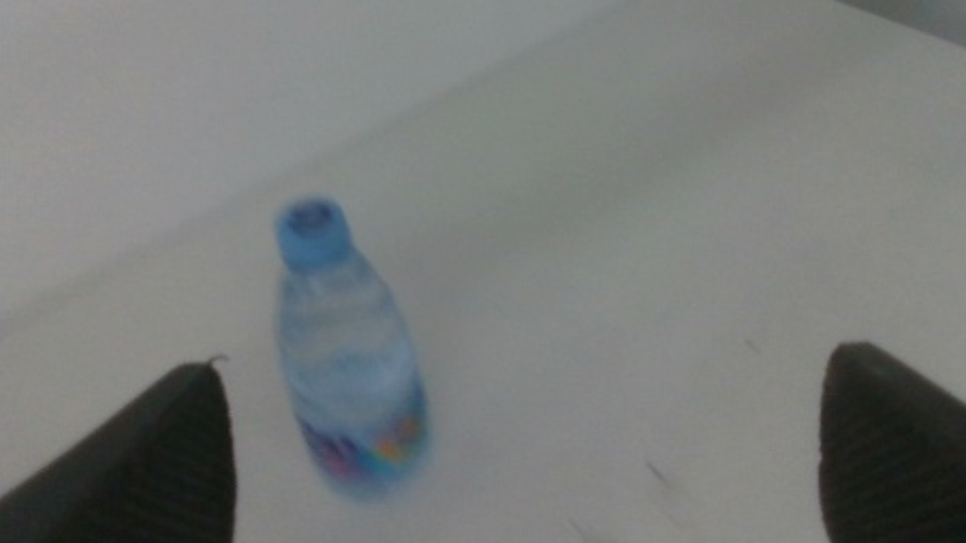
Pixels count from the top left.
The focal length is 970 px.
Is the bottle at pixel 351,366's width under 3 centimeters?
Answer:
No.
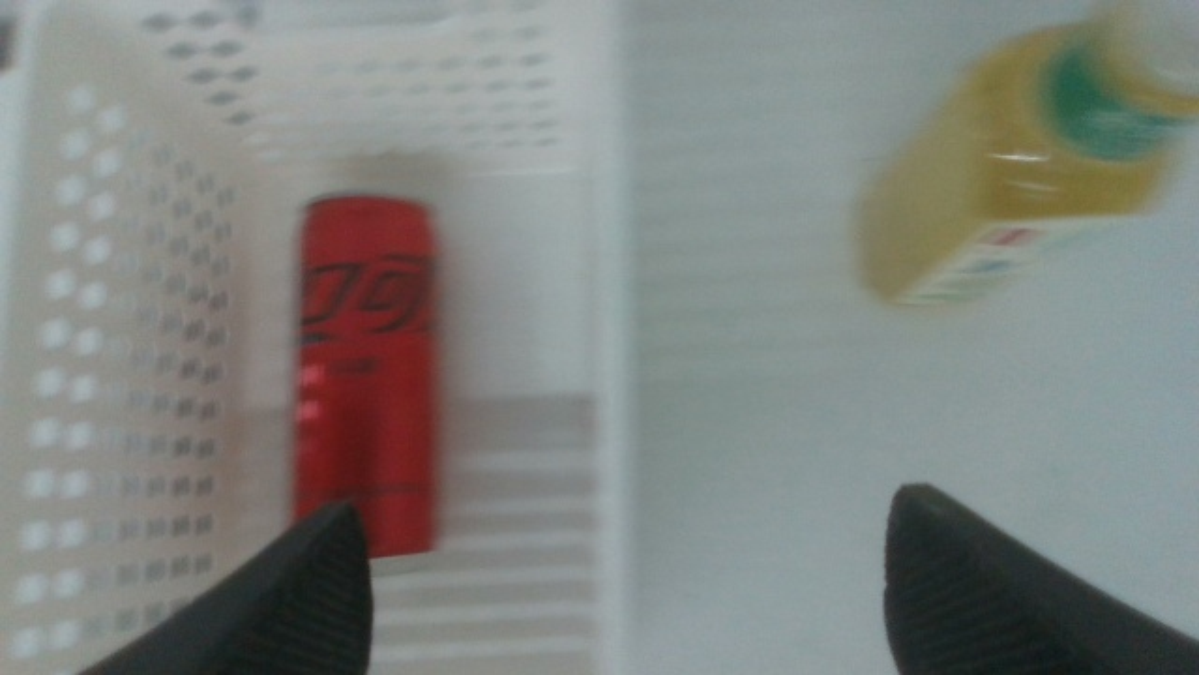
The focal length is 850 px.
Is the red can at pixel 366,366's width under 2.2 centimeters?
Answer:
No.
